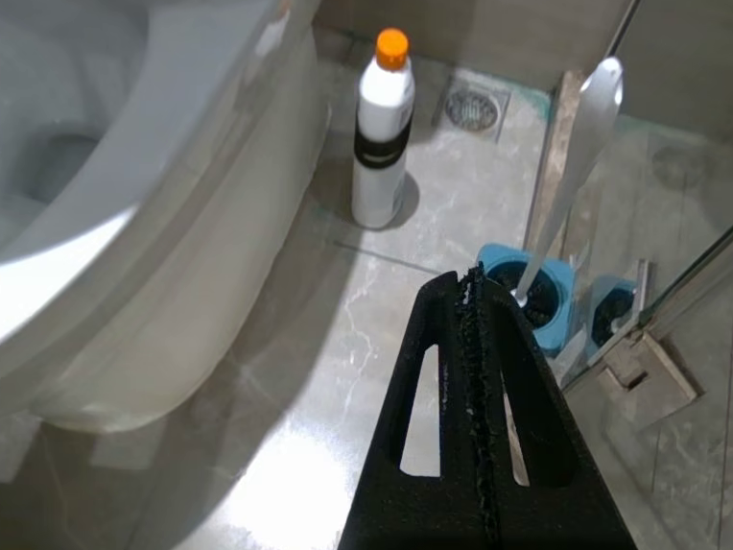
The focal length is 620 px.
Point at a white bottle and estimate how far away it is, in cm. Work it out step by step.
Location: (385, 86)
Edge pixels: (357, 126), (408, 130)
Size in pixels = √((408 − 357)² + (130 − 126)²) = 51 px
Real size ≈ 5.5 cm
Distance from the camera = focal length × real size ÷ size in pixels = 620 × 5.5 ÷ 51 = 66.9 cm
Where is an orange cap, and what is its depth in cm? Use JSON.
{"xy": [393, 41], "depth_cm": 60.2}
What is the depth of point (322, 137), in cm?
86.0
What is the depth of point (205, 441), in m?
0.692
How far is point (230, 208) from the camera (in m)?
0.643
